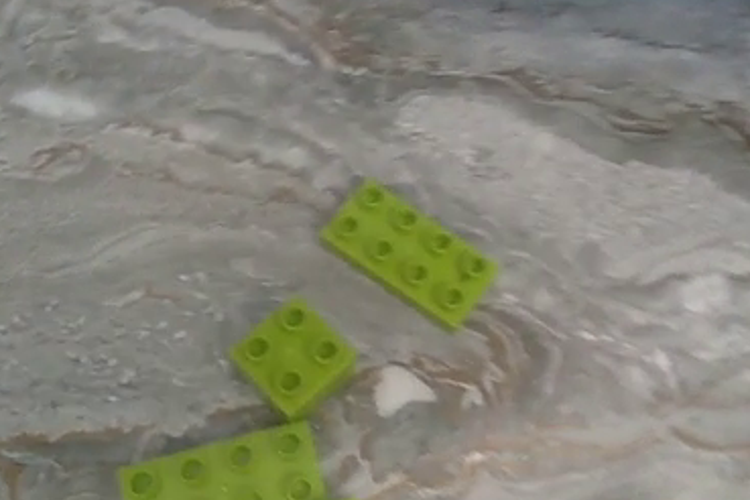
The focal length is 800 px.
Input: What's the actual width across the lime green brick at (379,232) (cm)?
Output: 3.3 centimeters
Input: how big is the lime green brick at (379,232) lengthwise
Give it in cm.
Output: 6.3 centimeters
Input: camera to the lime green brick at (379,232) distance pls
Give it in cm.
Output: 30.7 centimeters
